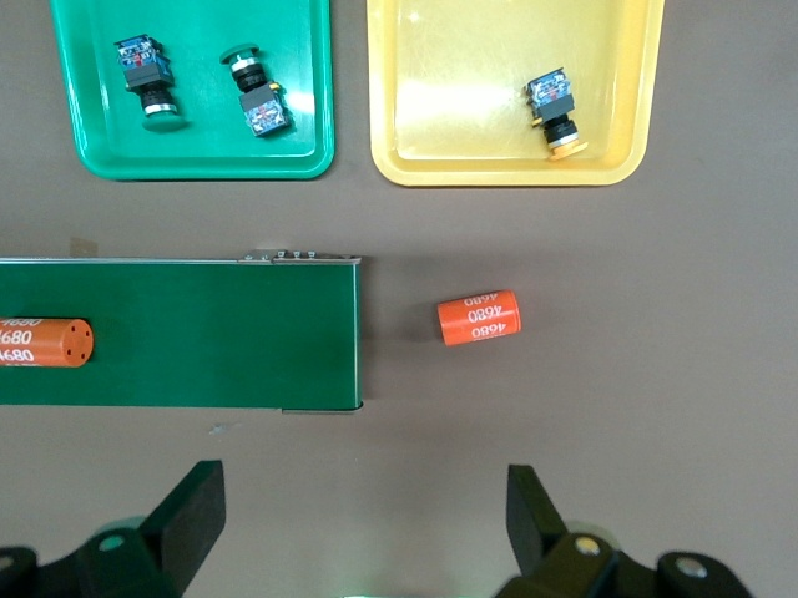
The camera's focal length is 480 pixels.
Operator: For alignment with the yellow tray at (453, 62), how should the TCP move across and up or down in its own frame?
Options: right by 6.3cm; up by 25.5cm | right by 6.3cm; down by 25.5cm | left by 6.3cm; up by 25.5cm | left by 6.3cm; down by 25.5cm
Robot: right by 6.3cm; up by 25.5cm
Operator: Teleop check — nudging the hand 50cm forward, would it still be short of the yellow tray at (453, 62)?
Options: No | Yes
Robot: No
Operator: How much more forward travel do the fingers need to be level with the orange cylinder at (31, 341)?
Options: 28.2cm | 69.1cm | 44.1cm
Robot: 28.2cm
